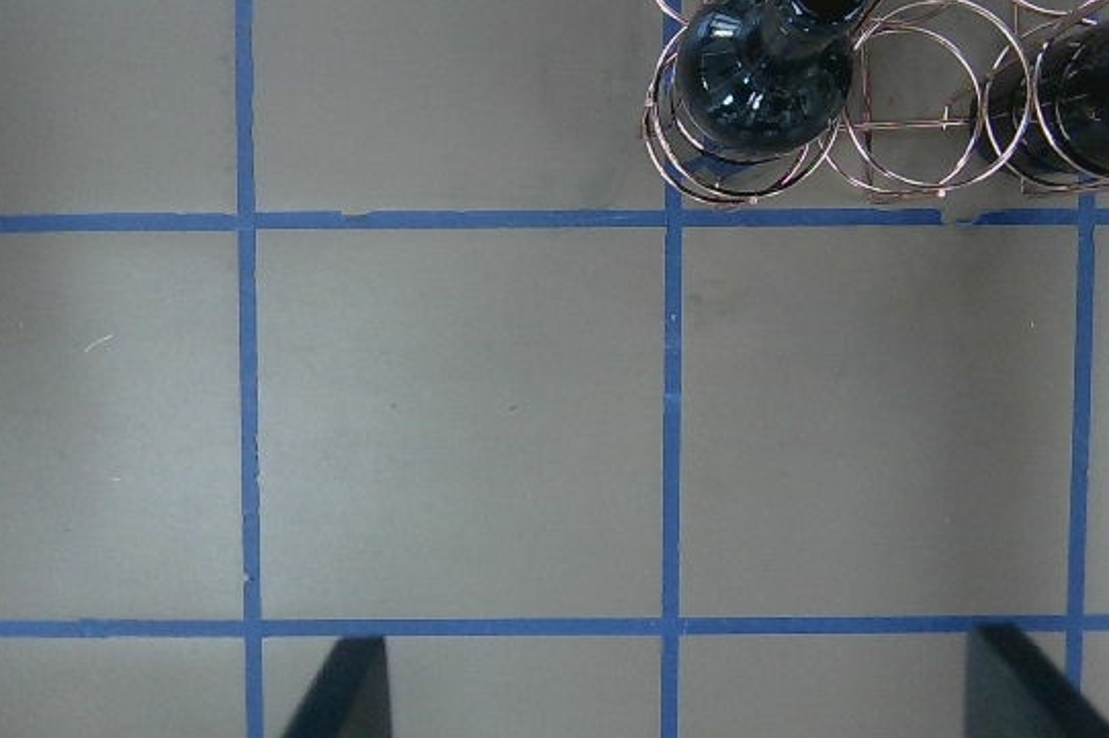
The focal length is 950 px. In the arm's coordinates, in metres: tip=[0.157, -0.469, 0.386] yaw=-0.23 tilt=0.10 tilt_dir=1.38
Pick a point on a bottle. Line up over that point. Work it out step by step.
Bottle: at (766, 56)
Going straight down, the gripper lands at: (626, 404)
Gap right in the picture ≈ 0.050 m
Gap up in the picture ≈ 0.149 m
Picture right, in the arm's axes = (cos(yaw), sin(yaw)) = (cos(-0.23), sin(-0.23)) = (0.974, -0.228)
Picture up, in the arm's axes = (-sin(yaw), cos(yaw)) = (0.228, 0.974)
Move = gap right · picture right + gap up · picture up = 0.050 · (0.974, -0.228) + 0.149 · (0.228, 0.974) = (0.083, 0.134) m
New position = tip + move = (0.157, -0.469) + (0.083, 0.134) = (0.240, -0.335) m
Distance to move = √(0.083² + 0.134²) = 0.158 m
Already lined up (within 0.02 m)? 0.158 ≥ 0.02, so no
